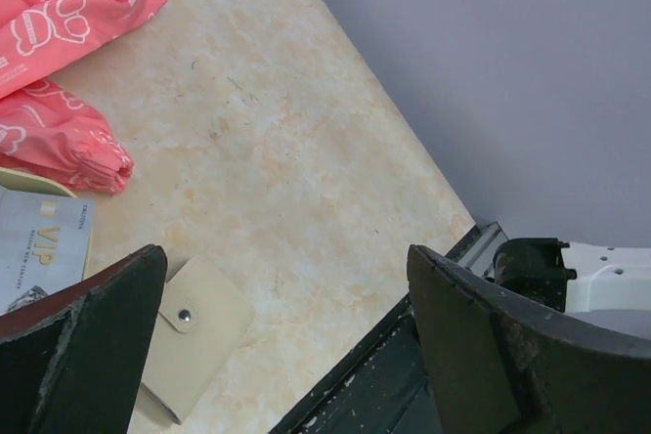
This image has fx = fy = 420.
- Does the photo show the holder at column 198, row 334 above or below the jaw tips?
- Below
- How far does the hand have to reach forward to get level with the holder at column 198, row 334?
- Approximately 5 cm
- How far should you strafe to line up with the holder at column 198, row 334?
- 6 cm left
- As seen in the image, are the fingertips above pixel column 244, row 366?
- Yes
